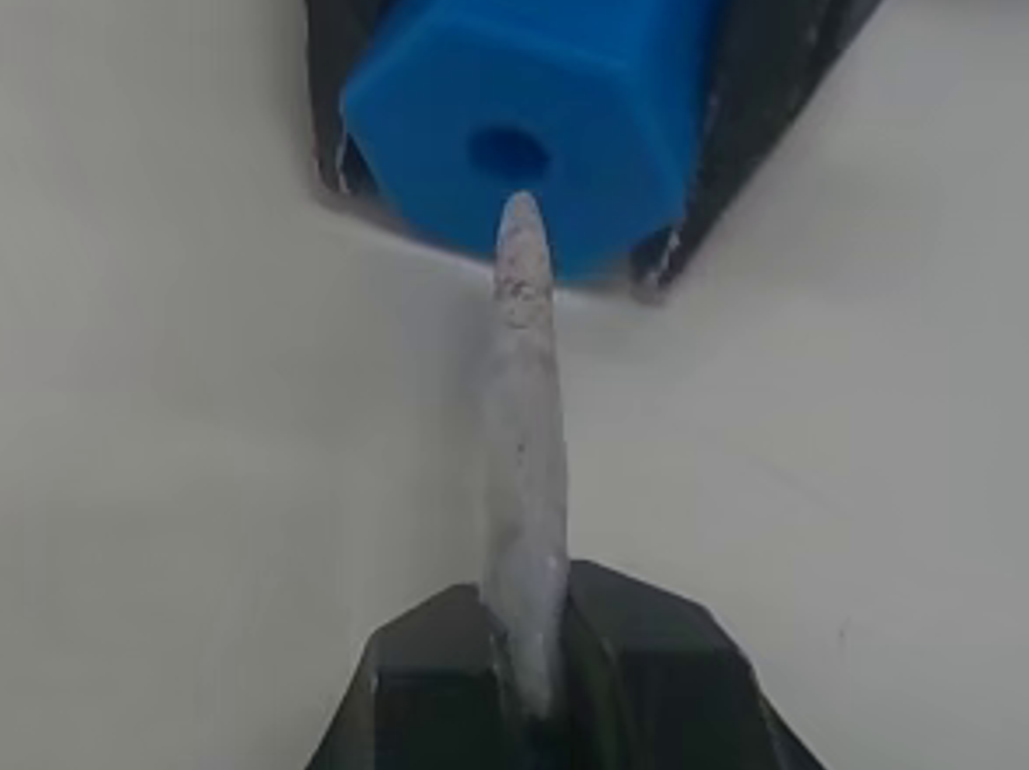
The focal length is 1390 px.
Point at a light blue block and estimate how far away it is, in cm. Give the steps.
Position in the image: (537, 57)
Edge pixels: (398, 5), (700, 81)
Span in pixels = √((700 - 398)² + (81 - 5)²) = 311 px
Actual span ≈ 2.7 cm
Depth = focal length · actual span / span in pixels = 1390 · 2.7 / 311 = 12.1 cm
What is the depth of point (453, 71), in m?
0.115
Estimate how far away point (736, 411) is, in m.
0.129
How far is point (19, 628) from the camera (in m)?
0.114
